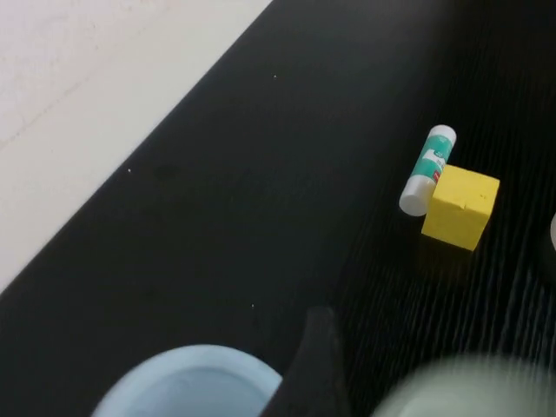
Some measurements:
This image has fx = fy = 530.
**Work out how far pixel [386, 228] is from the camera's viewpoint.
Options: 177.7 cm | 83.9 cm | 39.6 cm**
39.6 cm

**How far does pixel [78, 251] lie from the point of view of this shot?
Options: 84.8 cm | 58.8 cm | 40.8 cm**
40.8 cm

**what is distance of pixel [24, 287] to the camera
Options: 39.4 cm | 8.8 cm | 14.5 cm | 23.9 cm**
39.4 cm

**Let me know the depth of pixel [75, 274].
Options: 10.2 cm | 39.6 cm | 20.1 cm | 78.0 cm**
39.6 cm

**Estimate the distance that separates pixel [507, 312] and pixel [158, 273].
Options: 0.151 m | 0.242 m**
0.242 m

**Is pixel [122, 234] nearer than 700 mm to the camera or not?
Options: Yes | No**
Yes

